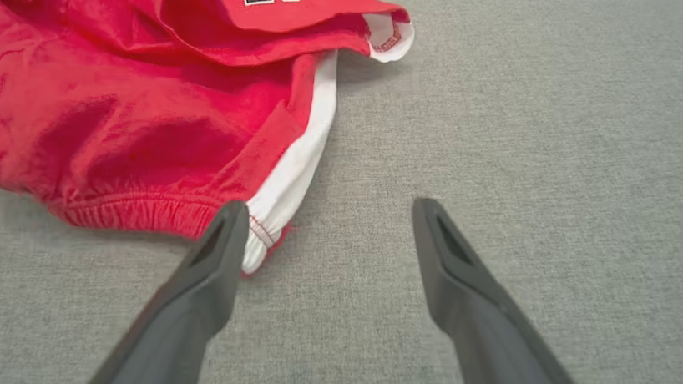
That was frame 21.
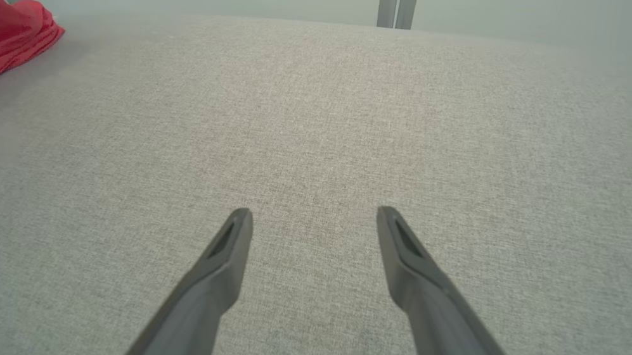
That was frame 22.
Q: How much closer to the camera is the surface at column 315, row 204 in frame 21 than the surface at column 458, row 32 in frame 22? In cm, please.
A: 48.1
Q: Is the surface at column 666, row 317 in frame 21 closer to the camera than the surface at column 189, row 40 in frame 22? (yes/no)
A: yes
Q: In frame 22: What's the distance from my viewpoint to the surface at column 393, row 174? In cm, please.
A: 21.8
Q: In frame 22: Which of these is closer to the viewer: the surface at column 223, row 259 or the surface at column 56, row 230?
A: surface at column 223, row 259
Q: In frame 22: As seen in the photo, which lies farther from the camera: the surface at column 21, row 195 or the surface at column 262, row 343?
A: surface at column 21, row 195
